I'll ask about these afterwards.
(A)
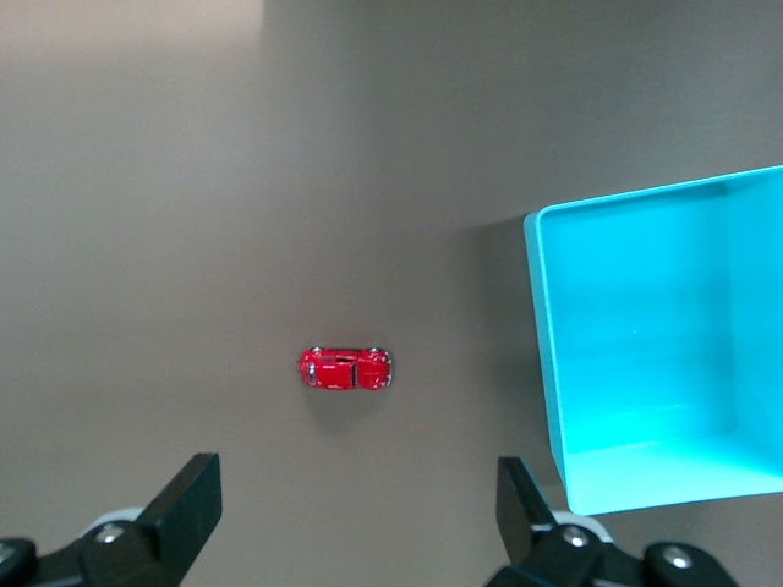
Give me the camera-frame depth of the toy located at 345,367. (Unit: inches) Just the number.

20.2

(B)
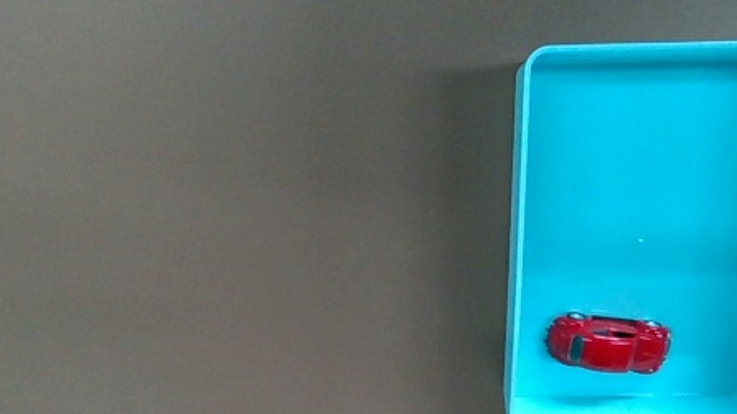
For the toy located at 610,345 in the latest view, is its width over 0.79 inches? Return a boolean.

True

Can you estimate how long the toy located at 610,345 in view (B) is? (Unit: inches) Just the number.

4.1

